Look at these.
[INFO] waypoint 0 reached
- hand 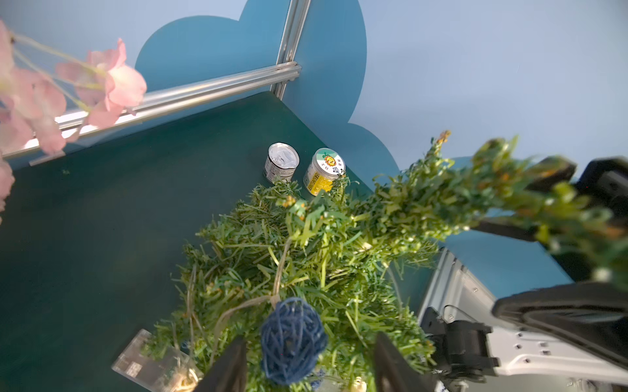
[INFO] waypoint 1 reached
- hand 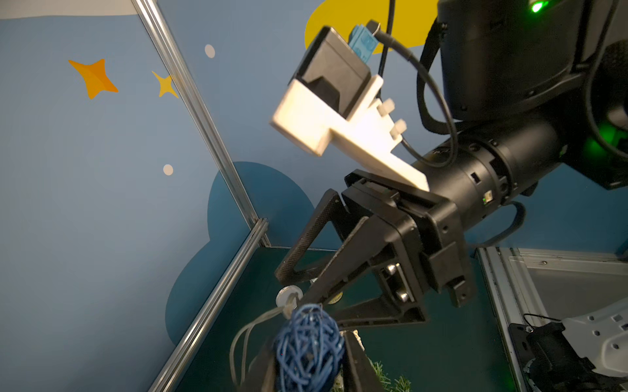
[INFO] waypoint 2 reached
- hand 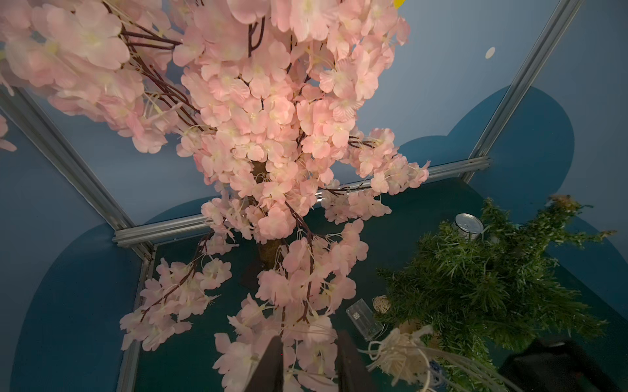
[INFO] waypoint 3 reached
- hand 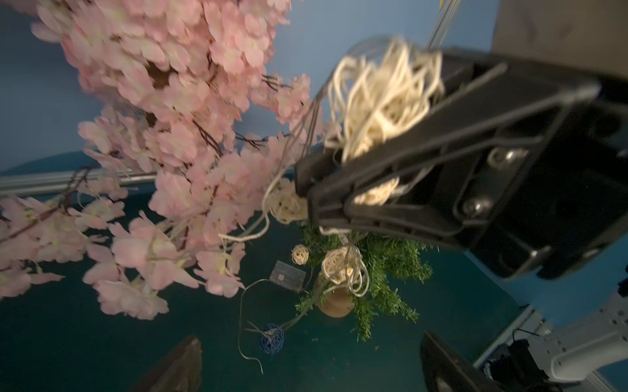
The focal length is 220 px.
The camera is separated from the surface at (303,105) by 0.369 m.
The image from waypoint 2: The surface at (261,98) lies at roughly 0.238 m from the camera.
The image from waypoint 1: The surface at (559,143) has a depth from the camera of 0.137 m.
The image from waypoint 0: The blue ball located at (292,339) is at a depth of 0.089 m.
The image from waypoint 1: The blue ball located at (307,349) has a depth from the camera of 0.084 m.
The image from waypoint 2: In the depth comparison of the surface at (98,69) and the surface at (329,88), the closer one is the surface at (98,69).
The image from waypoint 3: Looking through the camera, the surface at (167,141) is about 0.252 m away.
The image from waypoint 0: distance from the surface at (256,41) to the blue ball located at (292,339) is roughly 0.638 m
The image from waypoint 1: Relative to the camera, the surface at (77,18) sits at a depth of 0.370 m.
